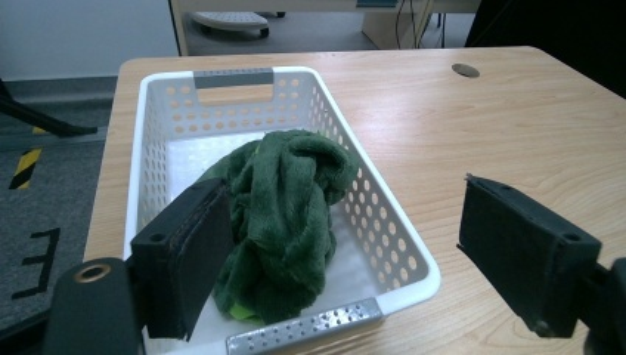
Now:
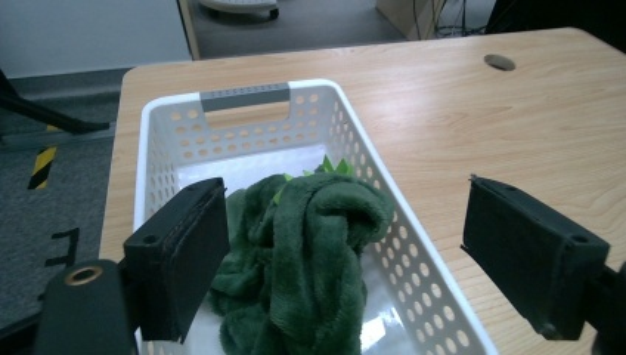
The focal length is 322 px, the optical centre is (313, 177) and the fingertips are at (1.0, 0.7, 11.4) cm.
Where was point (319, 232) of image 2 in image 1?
[291, 166]
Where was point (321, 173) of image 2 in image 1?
[296, 131]
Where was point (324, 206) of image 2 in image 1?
[296, 147]
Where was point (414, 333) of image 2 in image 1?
[376, 276]
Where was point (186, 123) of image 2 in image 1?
[180, 98]
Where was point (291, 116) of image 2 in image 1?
[274, 98]
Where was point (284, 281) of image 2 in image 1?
[260, 205]
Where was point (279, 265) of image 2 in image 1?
[257, 193]
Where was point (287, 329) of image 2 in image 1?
[261, 242]
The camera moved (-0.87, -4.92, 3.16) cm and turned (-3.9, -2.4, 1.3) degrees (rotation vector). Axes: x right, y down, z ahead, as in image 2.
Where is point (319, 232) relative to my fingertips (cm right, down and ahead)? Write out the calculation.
Match in image 1: (291, 166)
Lens distortion: small
Without the rotation = (291, 166) rotated by (3.9, 2.4, -1.3) degrees = (304, 144)
Disparity in y = 144 − 232 = -88 px
Pixels from centre = 144 − 177 = -33 px
Depth = (focal length × move down − pixels from centre × move ahead) / disparity = (322 × (-4.92) − (-33) × 3.16) / (-88) = (-1584.24 − (-104.28)) / (-88) = -1479.96 / (-88) = 16.8 cm
Right of the camera = (x − centre x) × depth / focal length = (319 − 313) × 16.8 / 322 = 0.3 cm
Down from the camera = (y − centre y) × depth / focal length = (232 − 177) × 16.8 / 322 = 2.9 cm
From the fingertips = (right, down, depth) − fingertips = (0.3, 2.9, 16.8) − (1.0, 0.7, 11.4) = (-0.7, 2.2, 5.4) cm
Between the fingers? no
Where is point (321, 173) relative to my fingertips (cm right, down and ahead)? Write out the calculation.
Match in image 1: (296, 131)
Lens distortion: small
Without the rotation = (296, 131) rotated by (3.9, 2.4, -1.3) degrees = (308, 109)
Disparity in y = 109 − 173 = -64 px
Pixels from centre = 109 − 177 = -68 px
Depth = (focal length × move down − pixels from centre × move ahead) / disparity = (322 × (-4.92) − (-68) × 3.16) / (-64) = (-1584.24 − (-214.88)) / (-64) = -1369.36 / (-64) = 21.4 cm
Right of the camera = (x − centre x) × depth / focal length = (321 − 313) × 21.4 / 322 = 0.5 cm
Down from the camera = (y − centre y) × depth / focal length = (173 − 177) × 21.4 / 322 = -0.3 cm
From the fingertips = (right, down, depth) − fingertips = (0.5, -0.3, 21.4) − (1.0, 0.7, 11.4) = (-0.5, -1.0, 10.0) cm
Between the fingers? no
